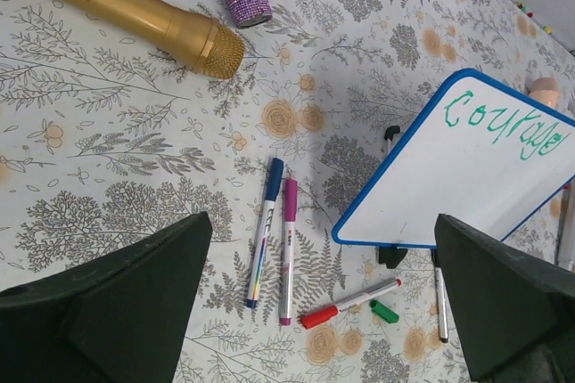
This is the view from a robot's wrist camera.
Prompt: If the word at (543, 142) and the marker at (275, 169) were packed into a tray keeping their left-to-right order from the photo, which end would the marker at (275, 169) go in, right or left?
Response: left

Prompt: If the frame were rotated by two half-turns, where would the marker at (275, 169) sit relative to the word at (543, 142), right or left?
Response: left

